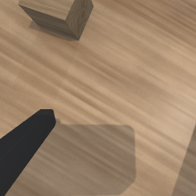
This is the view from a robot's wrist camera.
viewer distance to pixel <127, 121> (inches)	6
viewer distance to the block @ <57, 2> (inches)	6
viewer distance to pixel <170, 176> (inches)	6
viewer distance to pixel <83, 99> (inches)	6
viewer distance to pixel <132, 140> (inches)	6
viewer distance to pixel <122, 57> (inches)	6
